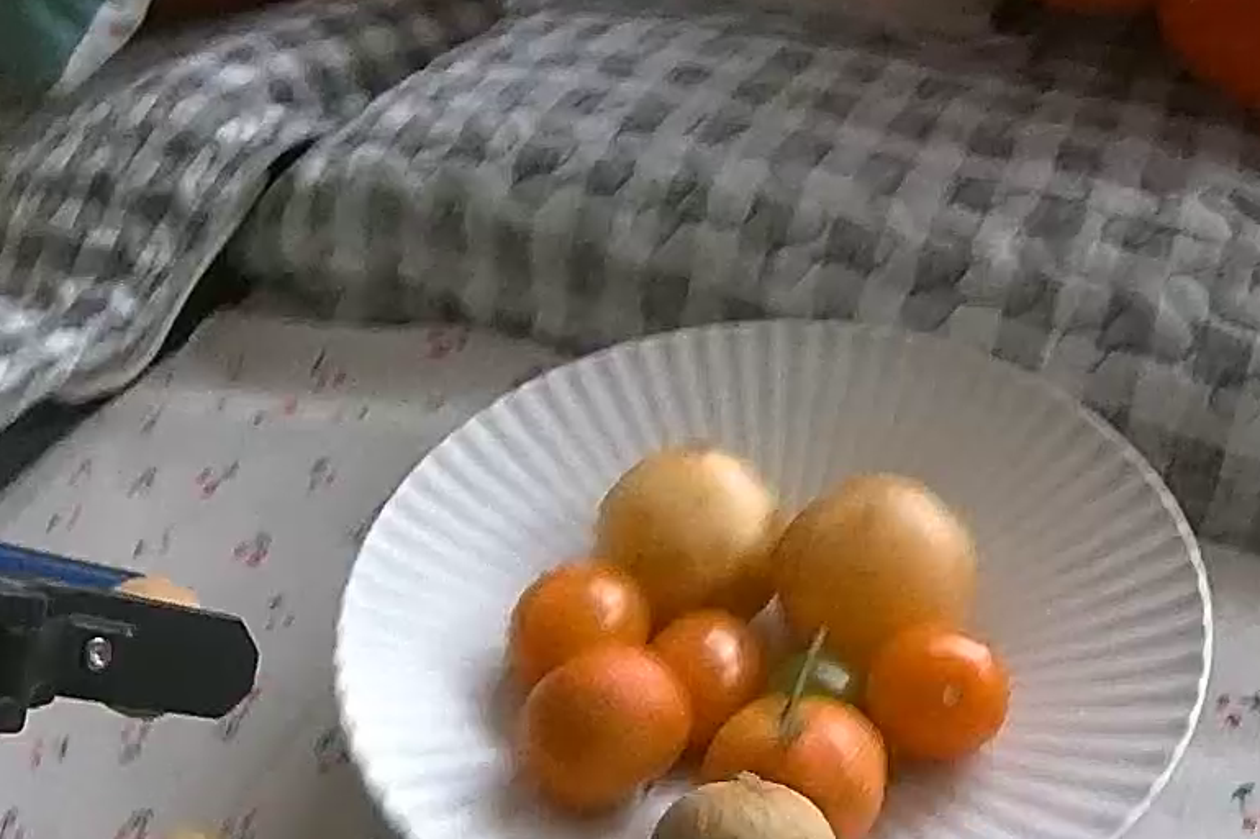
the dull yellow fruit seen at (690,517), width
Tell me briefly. Approximately 4.6 cm.
